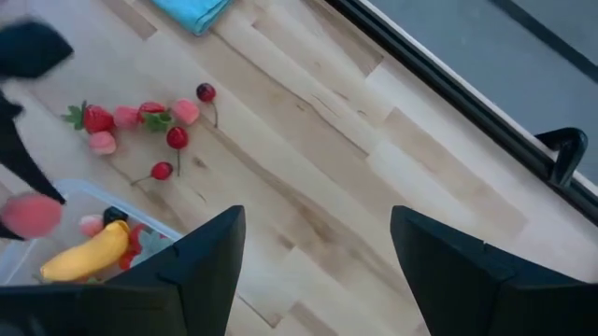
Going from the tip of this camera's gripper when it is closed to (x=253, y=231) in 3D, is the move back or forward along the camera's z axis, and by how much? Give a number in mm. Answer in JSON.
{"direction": "forward", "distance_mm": 257}

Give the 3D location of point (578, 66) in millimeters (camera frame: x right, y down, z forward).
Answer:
(1345, -487, 1442)

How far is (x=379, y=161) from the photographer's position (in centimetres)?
38.8

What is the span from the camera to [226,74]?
15.57 inches

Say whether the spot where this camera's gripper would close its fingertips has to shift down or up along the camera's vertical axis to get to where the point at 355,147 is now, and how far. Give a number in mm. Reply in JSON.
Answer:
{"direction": "up", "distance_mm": 46}

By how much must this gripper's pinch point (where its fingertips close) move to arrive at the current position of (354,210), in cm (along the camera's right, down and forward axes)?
(6.0, 3.3, 26.8)

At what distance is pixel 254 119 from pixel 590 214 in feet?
1.461

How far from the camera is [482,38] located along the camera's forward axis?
56.79 inches

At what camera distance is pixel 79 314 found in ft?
0.113

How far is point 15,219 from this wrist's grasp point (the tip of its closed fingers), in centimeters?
21.3

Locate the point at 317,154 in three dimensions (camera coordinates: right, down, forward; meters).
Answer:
(0.025, -0.018, 0.385)

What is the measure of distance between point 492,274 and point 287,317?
33.3 centimetres

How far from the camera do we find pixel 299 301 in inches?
14.06

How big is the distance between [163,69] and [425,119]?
13.71 inches

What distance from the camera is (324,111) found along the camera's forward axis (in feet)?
1.294

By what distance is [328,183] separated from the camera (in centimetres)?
38.0

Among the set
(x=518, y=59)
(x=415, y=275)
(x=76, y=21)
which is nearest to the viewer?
(x=415, y=275)

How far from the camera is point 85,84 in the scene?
0.383 meters

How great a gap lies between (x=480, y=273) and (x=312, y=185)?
1.035 ft

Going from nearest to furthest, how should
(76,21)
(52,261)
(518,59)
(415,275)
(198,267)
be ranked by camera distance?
1. (198,267)
2. (415,275)
3. (52,261)
4. (76,21)
5. (518,59)

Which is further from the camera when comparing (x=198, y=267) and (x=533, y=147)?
(x=533, y=147)

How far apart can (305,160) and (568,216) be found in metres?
0.347

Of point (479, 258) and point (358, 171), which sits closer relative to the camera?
point (479, 258)

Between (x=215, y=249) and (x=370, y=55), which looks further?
(x=370, y=55)

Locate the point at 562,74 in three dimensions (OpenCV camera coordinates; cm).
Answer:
(126.4, -44.9, 143.4)

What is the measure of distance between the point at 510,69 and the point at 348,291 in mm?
1557

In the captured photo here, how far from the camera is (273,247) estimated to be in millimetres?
365
